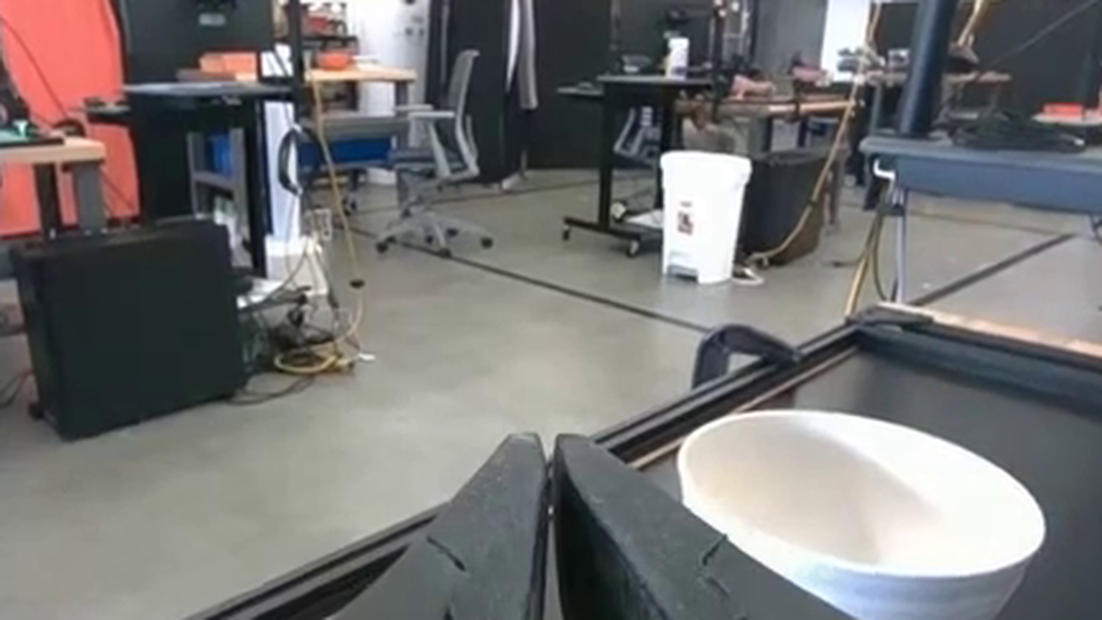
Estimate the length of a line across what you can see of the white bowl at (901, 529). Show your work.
Physical size: about 14.6 cm
Edge pixels: (714, 421), (1011, 591)
Size in the image = sqrt((1011 - 714)^2 + (591 - 421)^2) = 342 px
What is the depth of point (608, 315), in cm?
361.0
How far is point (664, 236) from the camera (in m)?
4.222
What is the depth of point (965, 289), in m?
3.888
